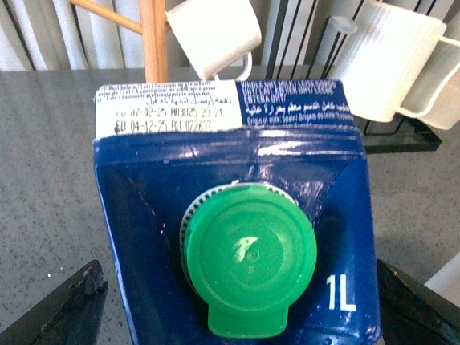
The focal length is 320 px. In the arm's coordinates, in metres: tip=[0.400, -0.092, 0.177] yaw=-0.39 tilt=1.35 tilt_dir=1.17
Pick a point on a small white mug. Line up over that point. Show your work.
Small white mug: pixel (216, 32)
Going straight down, the gripper lands at: (231, 264)
Gap right in the picture: about 0.003 m
Gap up in the picture: about 0.238 m
Picture right, in the arm's axes = (cos(yaw), sin(yaw)) = (cos(-0.39), sin(-0.39)) = (0.925, -0.380)
Picture up, in the arm's axes = (-sin(yaw), cos(yaw)) = (0.380, 0.925)
Move = gap right * picture right + gap up * picture up = 0.003 * (0.925, -0.380) + 0.238 * (0.380, 0.925) = (0.093, 0.219) m
Target = tip + move = (0.400, -0.092) + (0.093, 0.219) = (0.493, 0.127) m
Distance to move = sqrt(0.093^2 + 0.219^2) = 0.238 m
Lined up already (within 0.02 m)? 0.238 >= 0.02, so no
